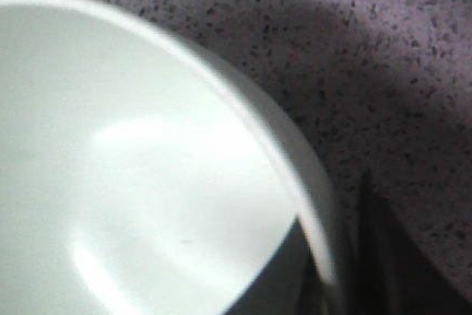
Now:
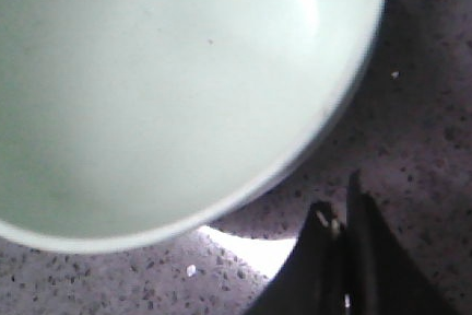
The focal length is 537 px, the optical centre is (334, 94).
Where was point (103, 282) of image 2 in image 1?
out of view
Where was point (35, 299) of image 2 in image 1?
out of view
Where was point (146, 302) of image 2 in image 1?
out of view
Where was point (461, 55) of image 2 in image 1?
[451, 246]
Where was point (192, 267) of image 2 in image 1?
out of view
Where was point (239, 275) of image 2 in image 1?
out of view
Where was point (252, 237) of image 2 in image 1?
out of view
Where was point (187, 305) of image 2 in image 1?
out of view
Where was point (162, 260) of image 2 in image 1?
out of view
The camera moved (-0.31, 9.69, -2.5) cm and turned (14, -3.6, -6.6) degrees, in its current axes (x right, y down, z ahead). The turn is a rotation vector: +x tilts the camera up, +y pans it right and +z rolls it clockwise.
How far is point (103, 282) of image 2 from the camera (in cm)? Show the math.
Same point in image 1: out of view, so can't triangulate
Depth by eye: about 17.0 cm
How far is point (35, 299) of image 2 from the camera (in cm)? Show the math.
Same point in image 1: out of view, so can't triangulate
Depth by eye: about 17.4 cm
